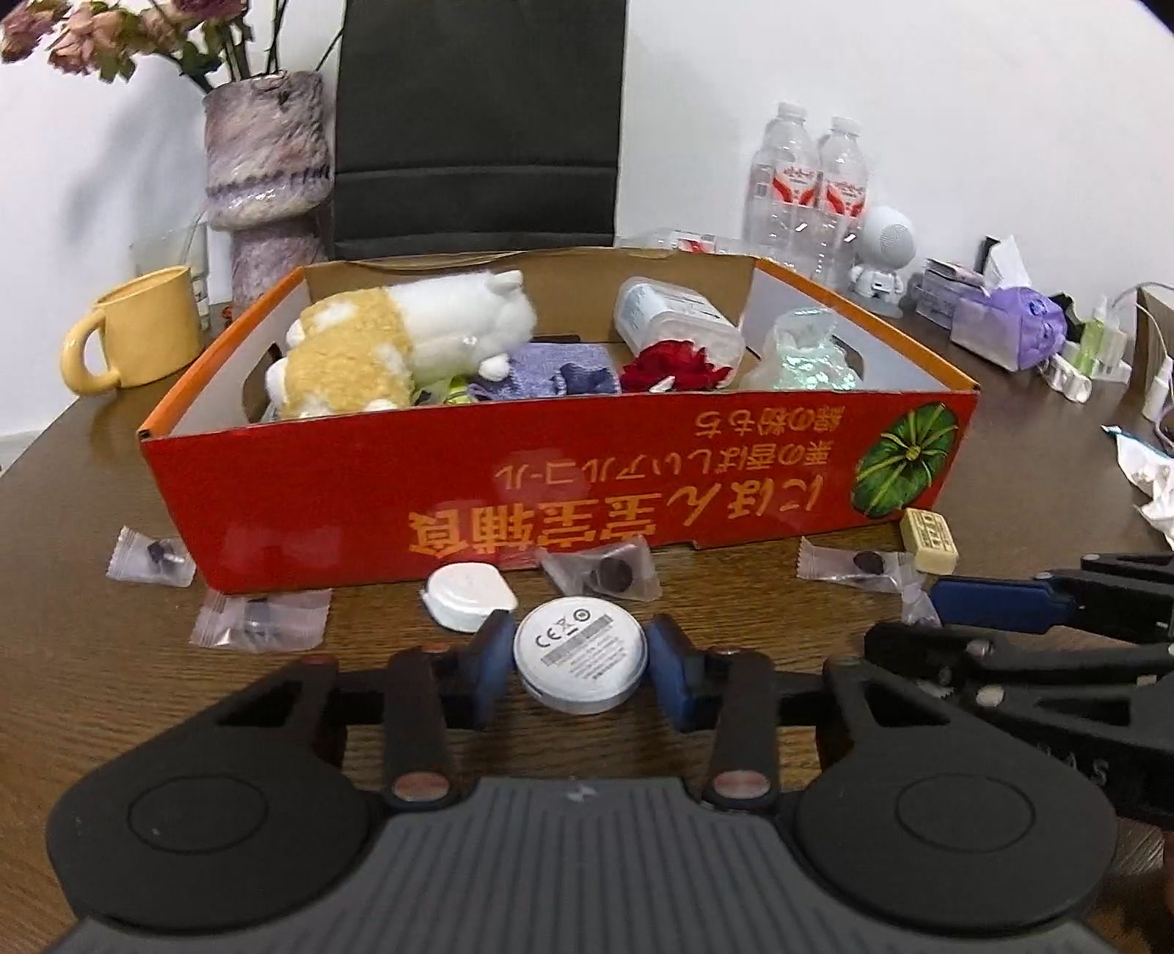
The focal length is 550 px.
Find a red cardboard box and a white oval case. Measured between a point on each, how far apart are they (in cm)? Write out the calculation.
Red cardboard box: at (557, 470), depth ≈ 17.0 cm
White oval case: at (469, 599), depth ≈ 16.9 cm
Difference in the image plane ≈ 4.9 cm
Depth difference = 17.0 - 16.9 = 0.1 cm
Distance = √(difference in the image plane² + depth difference²) = √(4.9² + 0.1²) = 4.9 cm
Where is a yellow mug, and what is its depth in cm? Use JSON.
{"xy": [136, 338], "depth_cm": 31.0}
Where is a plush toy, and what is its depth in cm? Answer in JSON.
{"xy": [396, 338], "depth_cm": 22.9}
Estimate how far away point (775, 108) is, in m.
0.483
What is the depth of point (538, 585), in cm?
19.1
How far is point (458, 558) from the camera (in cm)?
18.5
